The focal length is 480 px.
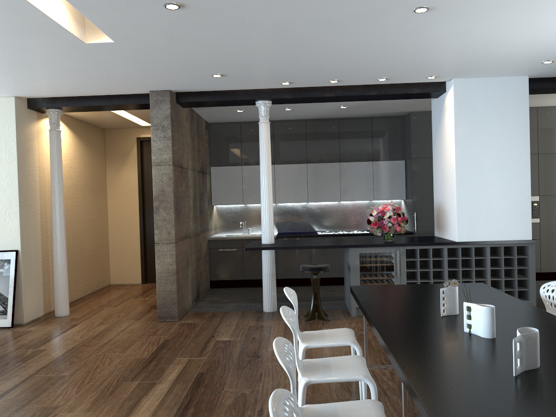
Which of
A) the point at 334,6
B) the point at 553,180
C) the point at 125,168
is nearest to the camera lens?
the point at 334,6

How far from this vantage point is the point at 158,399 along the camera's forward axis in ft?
12.4

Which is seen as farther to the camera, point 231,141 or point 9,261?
point 231,141

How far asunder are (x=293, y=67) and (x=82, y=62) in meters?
2.19

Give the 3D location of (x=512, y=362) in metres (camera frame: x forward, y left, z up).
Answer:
(2.30, -1.12, -0.73)

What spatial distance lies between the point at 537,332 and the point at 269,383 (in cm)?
240

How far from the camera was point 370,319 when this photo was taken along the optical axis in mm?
3214

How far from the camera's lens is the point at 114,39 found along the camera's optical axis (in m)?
4.25

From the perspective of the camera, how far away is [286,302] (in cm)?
719

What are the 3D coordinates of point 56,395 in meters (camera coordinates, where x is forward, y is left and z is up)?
(3.93, 1.81, -1.53)

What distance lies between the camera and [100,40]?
170 inches

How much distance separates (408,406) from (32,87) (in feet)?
17.8

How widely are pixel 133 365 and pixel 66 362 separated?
2.34ft

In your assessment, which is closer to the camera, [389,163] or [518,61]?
[518,61]

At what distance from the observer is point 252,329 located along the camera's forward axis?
5763 mm

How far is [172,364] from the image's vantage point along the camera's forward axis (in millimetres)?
4592

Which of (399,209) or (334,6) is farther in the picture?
(399,209)

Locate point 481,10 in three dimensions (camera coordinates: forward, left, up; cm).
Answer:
(382, -161, 158)

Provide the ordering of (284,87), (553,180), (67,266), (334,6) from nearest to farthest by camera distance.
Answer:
(334,6), (284,87), (67,266), (553,180)

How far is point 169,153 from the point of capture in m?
6.22

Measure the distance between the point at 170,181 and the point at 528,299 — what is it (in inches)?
191

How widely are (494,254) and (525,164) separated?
48.8 inches

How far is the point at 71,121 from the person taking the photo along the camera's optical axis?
310 inches
